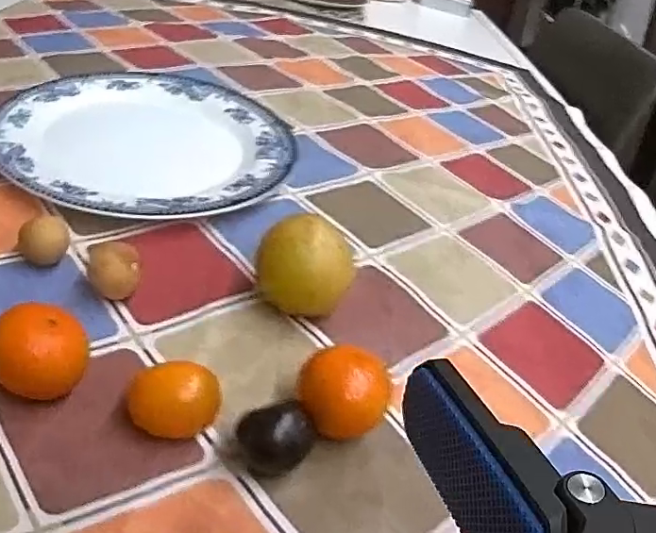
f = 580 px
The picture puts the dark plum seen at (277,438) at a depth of 208 mm.
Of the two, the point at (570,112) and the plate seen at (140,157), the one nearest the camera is the plate seen at (140,157).
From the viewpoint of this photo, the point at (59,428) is 204 mm away.
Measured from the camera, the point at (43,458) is 192 mm away.
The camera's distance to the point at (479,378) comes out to 291 mm.
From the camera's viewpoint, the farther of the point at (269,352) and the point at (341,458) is the point at (269,352).
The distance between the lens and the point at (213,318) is 277 mm.
